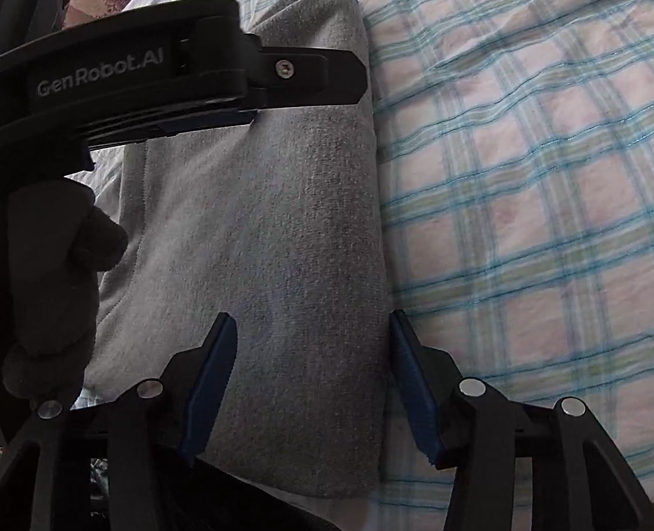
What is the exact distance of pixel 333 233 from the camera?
122 mm

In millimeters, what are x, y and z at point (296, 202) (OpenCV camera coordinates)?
(-12, -24, 134)

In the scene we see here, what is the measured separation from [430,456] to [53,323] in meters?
0.12

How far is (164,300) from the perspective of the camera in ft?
0.60

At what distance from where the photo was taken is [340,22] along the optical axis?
0.16 metres

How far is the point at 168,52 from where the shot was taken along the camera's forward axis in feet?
0.16

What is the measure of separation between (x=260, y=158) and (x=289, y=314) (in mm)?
78

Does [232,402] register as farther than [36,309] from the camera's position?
Yes

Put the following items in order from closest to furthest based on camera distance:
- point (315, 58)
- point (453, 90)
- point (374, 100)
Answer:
1. point (315, 58)
2. point (453, 90)
3. point (374, 100)

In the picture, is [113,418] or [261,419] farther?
[261,419]

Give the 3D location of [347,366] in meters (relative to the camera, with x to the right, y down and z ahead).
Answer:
(0.007, 0.032, 0.110)

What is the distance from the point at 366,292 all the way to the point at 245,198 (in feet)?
0.26

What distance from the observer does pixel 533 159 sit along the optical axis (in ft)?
0.34

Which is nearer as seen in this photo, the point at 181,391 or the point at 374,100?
the point at 181,391

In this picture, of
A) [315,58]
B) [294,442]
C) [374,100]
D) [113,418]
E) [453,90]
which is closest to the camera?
[113,418]

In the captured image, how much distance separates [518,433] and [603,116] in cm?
10.5

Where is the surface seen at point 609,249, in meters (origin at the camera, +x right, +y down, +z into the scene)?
(0.085, -0.002, 0.082)

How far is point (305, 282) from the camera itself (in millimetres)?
123

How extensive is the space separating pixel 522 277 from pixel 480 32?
0.12m

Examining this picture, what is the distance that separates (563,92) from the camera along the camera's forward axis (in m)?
0.10

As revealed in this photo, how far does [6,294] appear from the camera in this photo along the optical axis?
0.08m

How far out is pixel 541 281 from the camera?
0.10 meters

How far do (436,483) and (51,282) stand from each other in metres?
0.15
